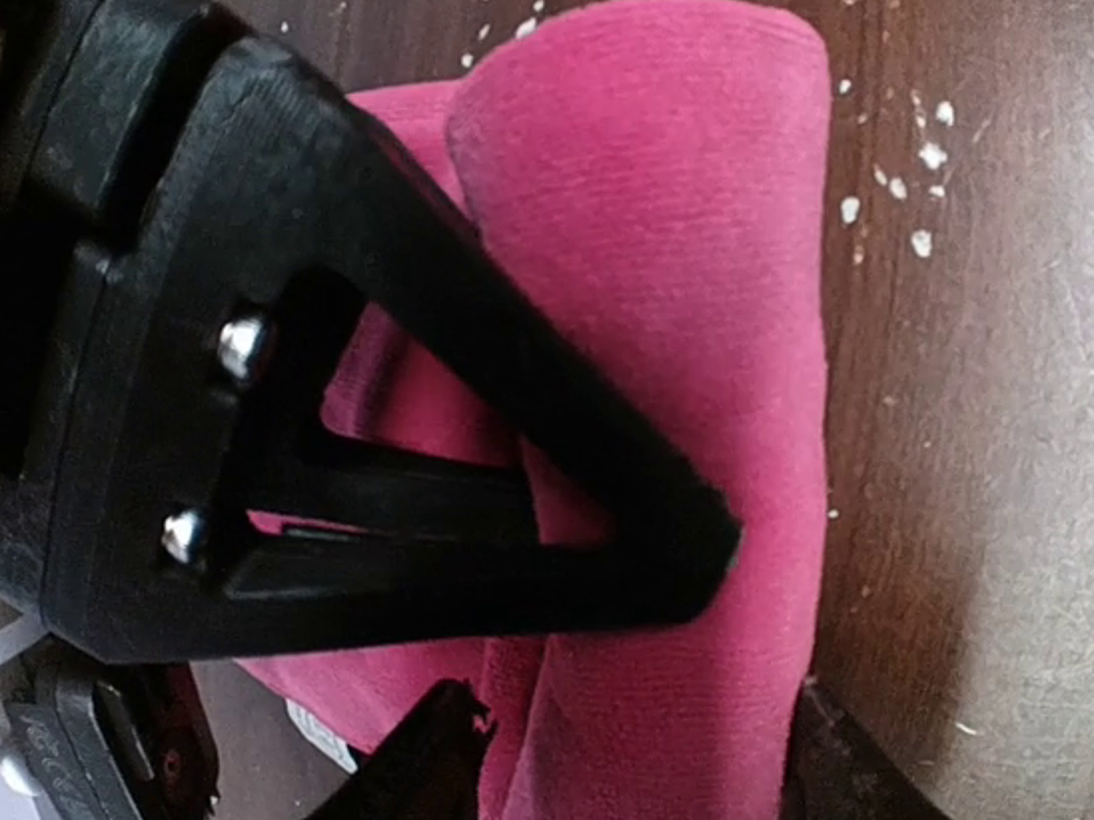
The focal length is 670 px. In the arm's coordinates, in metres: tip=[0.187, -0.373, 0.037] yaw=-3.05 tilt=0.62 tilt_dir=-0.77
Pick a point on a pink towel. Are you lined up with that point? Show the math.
Pink towel: at (631, 150)
Going straight down, the gripper lands at: (627, 717)
Gap right in the image ≈ 0.011 m
Gap up in the image ≈ 0.075 m
Image right, in the arm's axes = (cos(yaw), sin(yaw)) = (cos(-3.05), sin(-3.05)) = (-0.996, -0.091)
Image up, in the arm's axes = (-sin(yaw), cos(yaw)) = (0.091, -0.996)
Move = gap right × image right + gap up × image up = 0.011 × (-0.996, -0.091) + 0.075 × (0.091, -0.996) = (-0.004, -0.076) m
Goal = tip + move = (0.187, -0.373) + (-0.004, -0.076) = (0.183, -0.449) m
Length of the move = √((-0.004)² + (-0.076)²) = 0.076 m
Lined up (within 0.02 m)? 0.076 ≥ 0.02, so no
